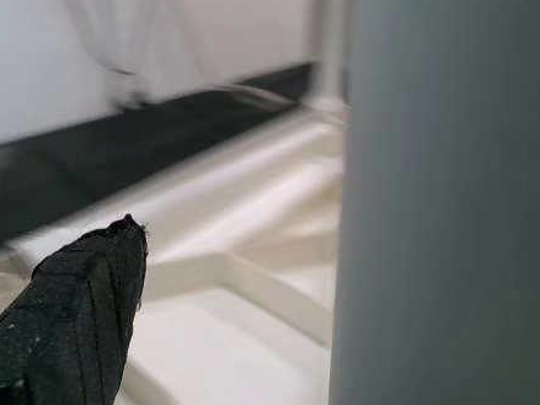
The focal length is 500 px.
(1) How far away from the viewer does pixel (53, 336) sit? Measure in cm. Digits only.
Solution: 6.7
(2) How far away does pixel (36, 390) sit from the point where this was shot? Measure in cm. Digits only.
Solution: 6.3
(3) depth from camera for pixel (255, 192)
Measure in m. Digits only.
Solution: 0.490
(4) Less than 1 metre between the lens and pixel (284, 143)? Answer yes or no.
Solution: yes
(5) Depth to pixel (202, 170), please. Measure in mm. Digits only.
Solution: 484
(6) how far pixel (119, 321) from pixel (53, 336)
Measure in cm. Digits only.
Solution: 2.1
